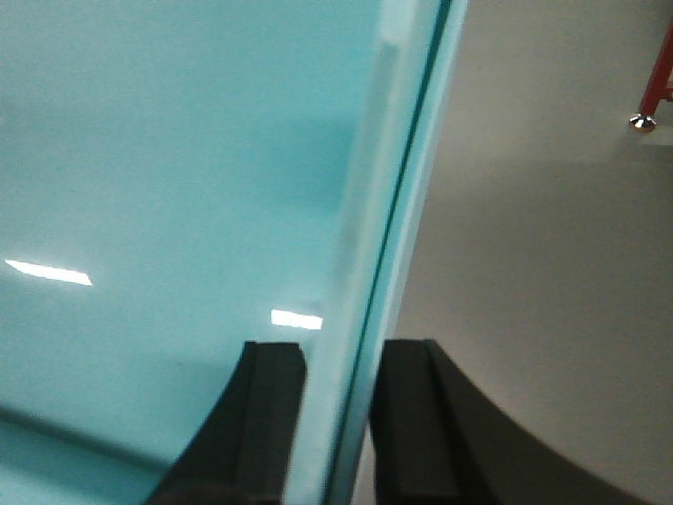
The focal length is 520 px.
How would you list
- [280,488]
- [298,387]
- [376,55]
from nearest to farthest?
1. [280,488]
2. [298,387]
3. [376,55]

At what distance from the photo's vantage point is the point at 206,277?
19.6 centimetres

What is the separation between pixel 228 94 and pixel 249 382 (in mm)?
129

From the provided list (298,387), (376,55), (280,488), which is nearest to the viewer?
(280,488)

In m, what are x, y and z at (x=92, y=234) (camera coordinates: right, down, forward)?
(-0.095, -0.001, 0.205)

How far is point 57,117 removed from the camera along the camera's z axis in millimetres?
208

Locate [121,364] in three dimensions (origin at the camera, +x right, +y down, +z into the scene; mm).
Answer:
(-82, 49, 200)

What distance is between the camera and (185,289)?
19.7 centimetres

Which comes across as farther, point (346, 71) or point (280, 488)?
point (346, 71)

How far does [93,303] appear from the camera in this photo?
203 millimetres

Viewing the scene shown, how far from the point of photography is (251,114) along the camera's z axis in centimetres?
19.2

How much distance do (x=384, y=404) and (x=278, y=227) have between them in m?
0.109

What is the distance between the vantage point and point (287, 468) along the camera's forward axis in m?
0.078

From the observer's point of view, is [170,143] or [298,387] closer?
[298,387]

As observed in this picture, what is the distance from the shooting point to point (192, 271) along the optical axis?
0.196 meters

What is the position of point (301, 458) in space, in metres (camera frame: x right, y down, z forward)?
(-0.006, 0.039, 0.092)

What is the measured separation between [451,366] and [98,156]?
0.536ft

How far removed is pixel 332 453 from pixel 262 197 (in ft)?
0.376

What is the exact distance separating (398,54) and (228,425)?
3.00 inches

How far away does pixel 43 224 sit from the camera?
0.685ft

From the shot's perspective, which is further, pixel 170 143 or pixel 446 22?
pixel 170 143

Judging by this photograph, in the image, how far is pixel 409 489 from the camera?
0.242ft

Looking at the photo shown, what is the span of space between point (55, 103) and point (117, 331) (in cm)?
9.4
